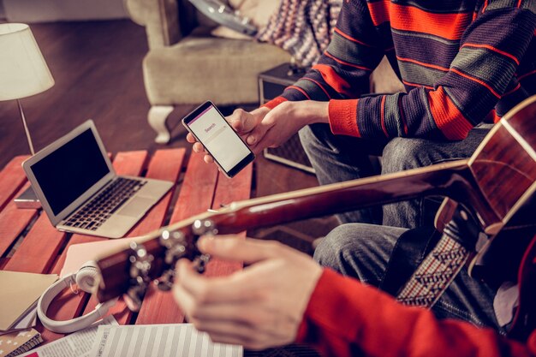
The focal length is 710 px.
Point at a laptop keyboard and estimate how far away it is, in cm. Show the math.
Position in the image: (104, 204)
Endpoints: (69, 226), (141, 180)
Size in pixels = √((141 − 69)² + (226 − 180)²) = 85 px
Actual size ≈ 18.3 cm
Distance from the camera = focal length × actual size ÷ size in pixels = 710 × 18.3 ÷ 85 = 152.9 cm
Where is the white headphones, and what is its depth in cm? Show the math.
Position in the image: (68, 282)
Endpoints: (46, 327), (98, 270)
Size in pixels = √((98 − 46)² + (327 − 270)²) = 77 px
Actual size ≈ 13.4 cm
Distance from the camera = focal length × actual size ÷ size in pixels = 710 × 13.4 ÷ 77 = 123.6 cm
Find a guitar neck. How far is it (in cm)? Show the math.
Position in the image: (357, 199)
Endpoints: (169, 227), (473, 183)
Size in pixels = √((473 − 169)² + (227 − 183)²) = 307 px
Actual size ≈ 46.7 cm
Distance from the camera = focal length × actual size ÷ size in pixels = 710 × 46.7 ÷ 307 = 108.0 cm
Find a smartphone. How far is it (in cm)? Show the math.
Position in the image: (218, 139)
Endpoints: (194, 110), (242, 168)
Size in pixels = √((242 − 194)² + (168 − 110)²) = 75 px
Actual size ≈ 15.1 cm
Distance from the camera = focal length × actual size ÷ size in pixels = 710 × 15.1 ÷ 75 = 142.9 cm
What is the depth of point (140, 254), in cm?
97.8
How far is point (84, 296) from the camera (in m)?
1.286
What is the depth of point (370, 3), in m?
1.520
